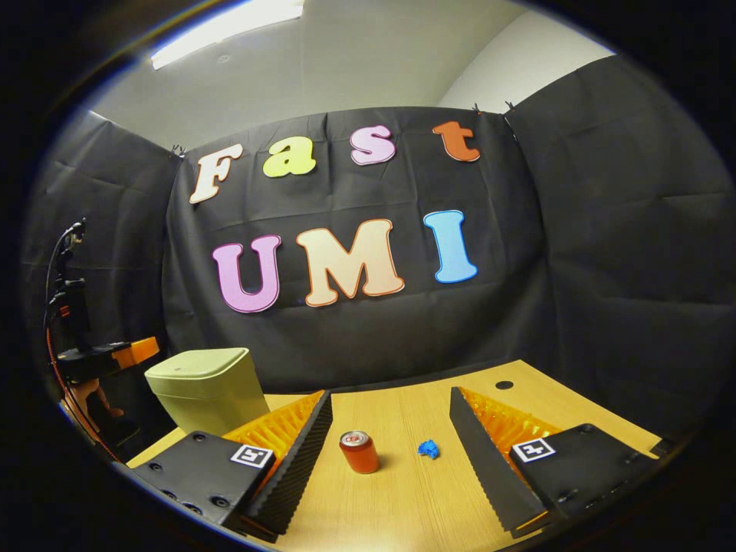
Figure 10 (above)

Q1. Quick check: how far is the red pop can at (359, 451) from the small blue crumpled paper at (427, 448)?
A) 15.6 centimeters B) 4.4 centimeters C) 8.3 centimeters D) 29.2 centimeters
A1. A

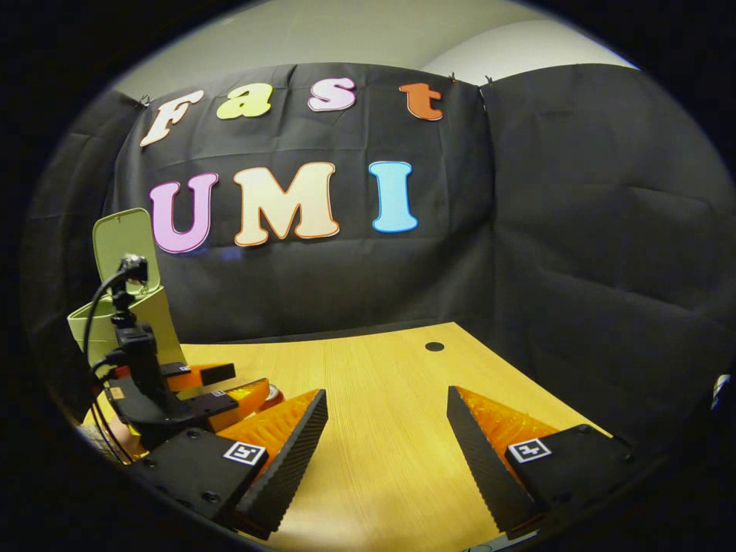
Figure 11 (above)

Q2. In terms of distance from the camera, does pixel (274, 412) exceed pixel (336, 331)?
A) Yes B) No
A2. B

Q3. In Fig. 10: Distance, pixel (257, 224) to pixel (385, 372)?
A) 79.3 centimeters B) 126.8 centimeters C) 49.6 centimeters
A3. A

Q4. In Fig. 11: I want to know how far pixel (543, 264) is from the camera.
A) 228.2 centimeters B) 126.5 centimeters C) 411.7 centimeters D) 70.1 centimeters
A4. D

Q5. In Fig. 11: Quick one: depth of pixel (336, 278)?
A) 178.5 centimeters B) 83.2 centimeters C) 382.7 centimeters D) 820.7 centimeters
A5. B

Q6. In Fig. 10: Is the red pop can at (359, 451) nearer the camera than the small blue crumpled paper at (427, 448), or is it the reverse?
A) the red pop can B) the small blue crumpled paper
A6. A

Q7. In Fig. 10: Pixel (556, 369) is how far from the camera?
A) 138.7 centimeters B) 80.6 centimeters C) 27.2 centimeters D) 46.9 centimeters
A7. B

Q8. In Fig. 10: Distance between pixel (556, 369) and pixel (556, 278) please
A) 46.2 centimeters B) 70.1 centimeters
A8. A

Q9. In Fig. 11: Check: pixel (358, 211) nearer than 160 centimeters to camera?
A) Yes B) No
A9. A

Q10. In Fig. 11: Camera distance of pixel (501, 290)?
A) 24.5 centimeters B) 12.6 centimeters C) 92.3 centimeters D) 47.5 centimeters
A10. C

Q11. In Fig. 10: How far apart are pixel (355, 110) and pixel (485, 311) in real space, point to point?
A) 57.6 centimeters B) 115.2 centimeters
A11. B

